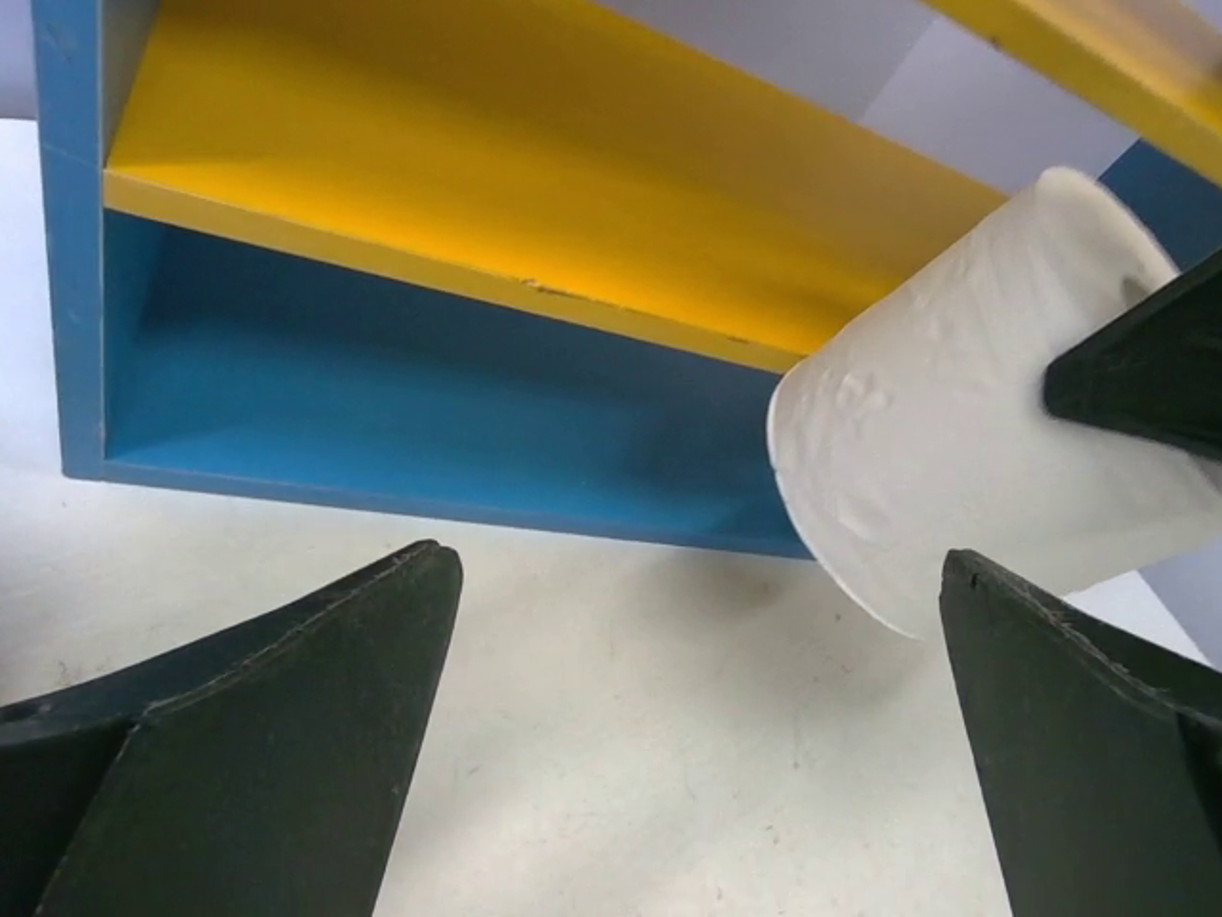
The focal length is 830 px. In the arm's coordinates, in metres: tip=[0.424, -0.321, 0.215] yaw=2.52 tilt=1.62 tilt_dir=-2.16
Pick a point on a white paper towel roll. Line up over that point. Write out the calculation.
White paper towel roll: at (927, 463)
Going straight down, the gripper lands at: (404, 860)
Offset right in the image ≈ 0.068 m
Offset up in the image ≈ 0.060 m
Image right, in the arm's axes = (cos(yaw), sin(yaw)) = (cos(2.52), sin(2.52)) = (-0.813, 0.582)
Image up, in the arm's axes = (-sin(yaw), cos(yaw)) = (-0.582, -0.813)
Move = offset right × image right + offset up × image up = 0.068 × (-0.813, 0.582) + 0.060 × (-0.582, -0.813) = (-0.090, -0.009) m
Target = tip + move = (0.424, -0.321) + (-0.090, -0.009) = (0.334, -0.330) m
Distance to move = √((-0.090)² + (-0.009)²) = 0.090 m
Already lined up (within 0.02 m)? 0.090 ≥ 0.02, so no
